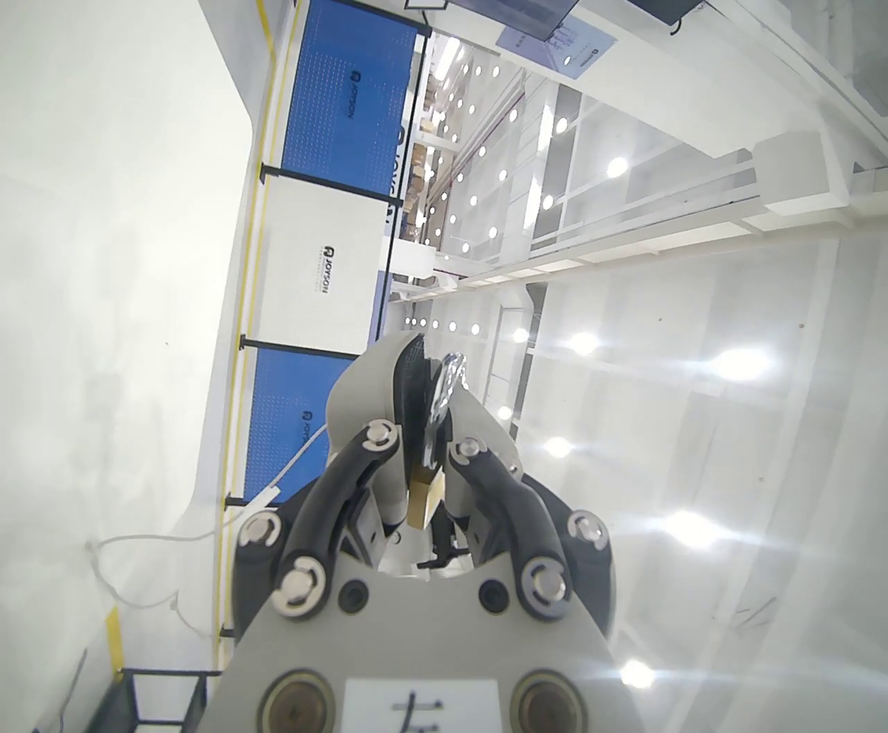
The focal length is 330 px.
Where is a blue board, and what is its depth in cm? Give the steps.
Pixel: (352, 72)
Opposite edges: (293, 86), (404, 105)
Size in the image = √((404 − 293)² + (105 − 86)²) = 113 px
True size ≈ 88.9 cm
Depth = focal length × true size ÷ size in the image = 330 × 88.9 ÷ 113 = 259.6 cm
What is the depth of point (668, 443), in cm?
703.4
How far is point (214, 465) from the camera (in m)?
2.701
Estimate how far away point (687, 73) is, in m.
2.523
